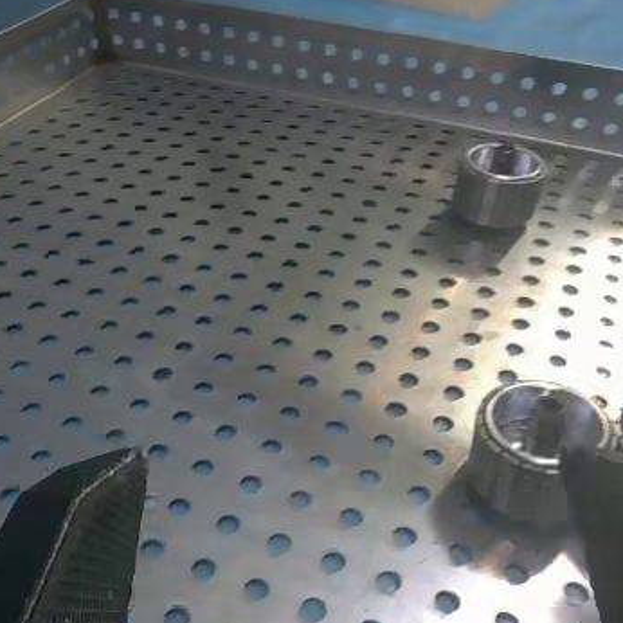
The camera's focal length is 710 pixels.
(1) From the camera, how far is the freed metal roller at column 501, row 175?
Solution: about 0.293 meters
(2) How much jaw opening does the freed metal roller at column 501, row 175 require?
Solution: about 0.034 meters
